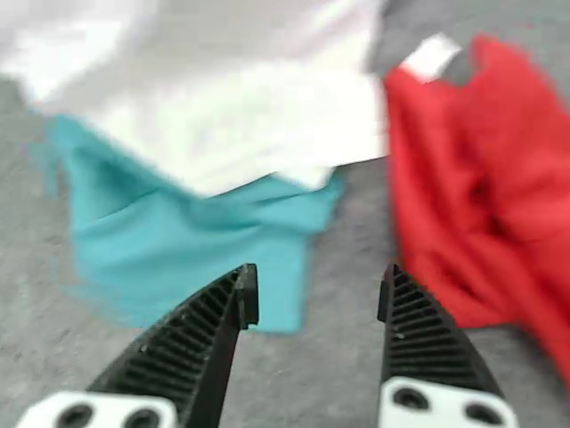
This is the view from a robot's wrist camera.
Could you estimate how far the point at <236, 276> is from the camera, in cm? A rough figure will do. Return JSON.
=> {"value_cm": 12}
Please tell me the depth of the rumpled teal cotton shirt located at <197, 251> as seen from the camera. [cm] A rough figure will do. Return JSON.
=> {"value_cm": 18}
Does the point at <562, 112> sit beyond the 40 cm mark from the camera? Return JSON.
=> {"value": false}
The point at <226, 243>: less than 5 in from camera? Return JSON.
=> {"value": false}
